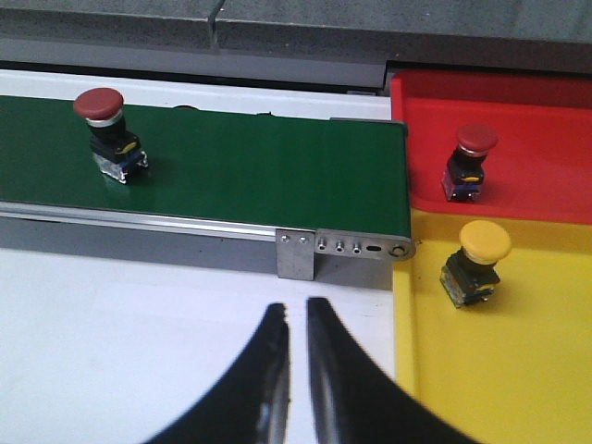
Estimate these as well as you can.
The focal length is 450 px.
Turn this photo 90° to the right: does the yellow button at 486,242 end up below or above the red button at 99,104?
Answer: below
Should the camera swing left or right to carry the yellow tray at 500,365 away from the centre of the view?
Answer: left
Turned a quarter turn counterclockwise, would the yellow button at 486,242 sit above the red button at 99,104 in the picture?
Answer: yes
With y measured downward from the top of the image, whose center has the lower y number, the yellow button at 486,242 or the red button at 99,104?
Answer: the red button
